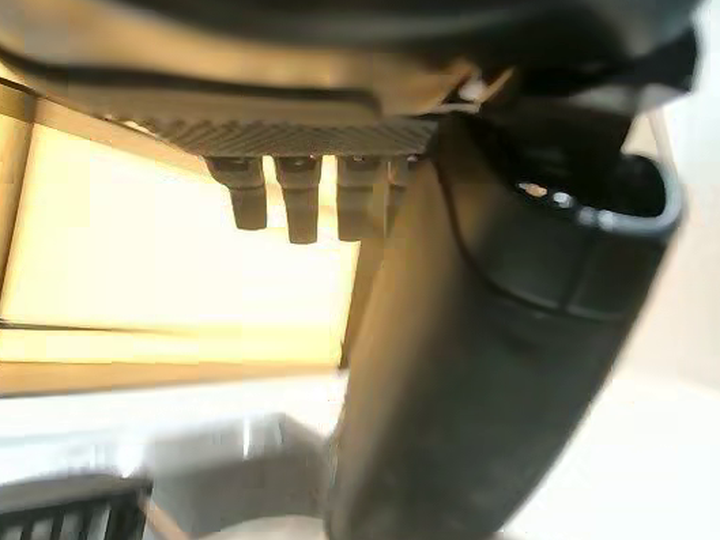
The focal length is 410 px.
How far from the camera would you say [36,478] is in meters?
0.287

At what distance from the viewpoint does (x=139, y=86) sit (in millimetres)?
52

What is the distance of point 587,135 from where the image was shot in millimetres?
52

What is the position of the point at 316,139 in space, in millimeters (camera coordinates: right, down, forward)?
(-9, -25, 80)

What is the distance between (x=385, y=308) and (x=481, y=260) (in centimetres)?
1.9

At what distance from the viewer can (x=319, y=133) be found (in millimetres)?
78

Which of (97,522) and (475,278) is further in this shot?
(97,522)

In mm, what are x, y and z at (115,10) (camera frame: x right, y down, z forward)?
(-25, -27, 42)

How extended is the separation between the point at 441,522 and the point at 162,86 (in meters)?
0.083

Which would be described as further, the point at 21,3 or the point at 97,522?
the point at 97,522

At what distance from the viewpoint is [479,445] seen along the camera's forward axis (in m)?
0.062

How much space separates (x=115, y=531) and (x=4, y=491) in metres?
0.078

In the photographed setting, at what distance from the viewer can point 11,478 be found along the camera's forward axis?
0.279 metres

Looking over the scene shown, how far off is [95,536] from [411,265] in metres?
0.359

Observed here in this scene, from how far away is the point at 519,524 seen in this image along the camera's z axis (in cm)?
34.4

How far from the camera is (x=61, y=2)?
4.1 cm

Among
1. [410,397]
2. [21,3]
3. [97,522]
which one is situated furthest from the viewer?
[97,522]

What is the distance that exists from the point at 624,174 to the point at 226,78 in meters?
0.051

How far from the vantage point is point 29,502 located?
0.874 feet

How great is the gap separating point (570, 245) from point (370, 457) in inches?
1.98

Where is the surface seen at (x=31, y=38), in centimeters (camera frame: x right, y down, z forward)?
(-3.7, -2.6, 4.5)

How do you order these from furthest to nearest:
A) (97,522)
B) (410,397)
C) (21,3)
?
(97,522), (410,397), (21,3)
